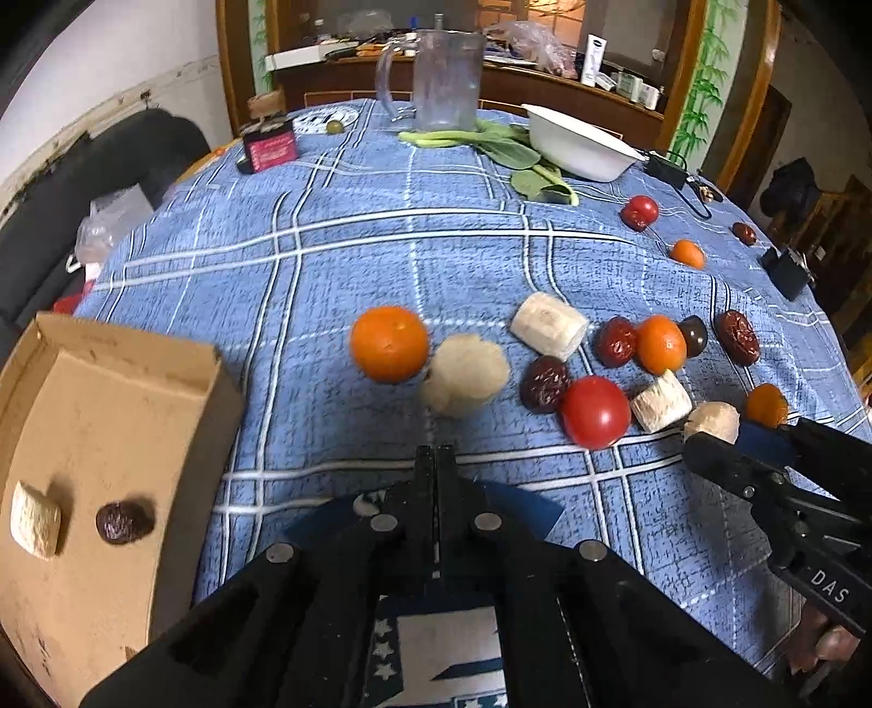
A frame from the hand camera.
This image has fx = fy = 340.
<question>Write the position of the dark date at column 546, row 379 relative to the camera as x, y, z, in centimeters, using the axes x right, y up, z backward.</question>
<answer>(4.7, -0.5, -13.6)</answer>
